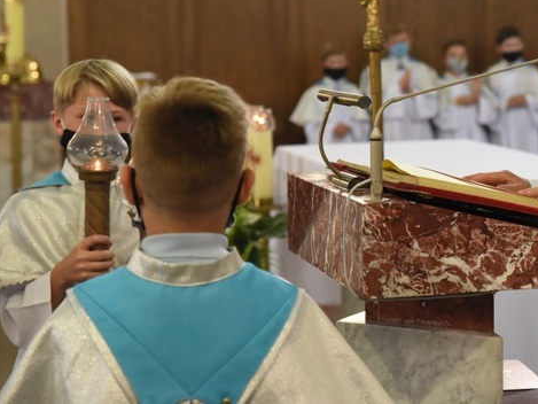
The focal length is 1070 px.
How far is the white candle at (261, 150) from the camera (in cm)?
407.0
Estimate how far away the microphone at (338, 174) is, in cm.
214.3
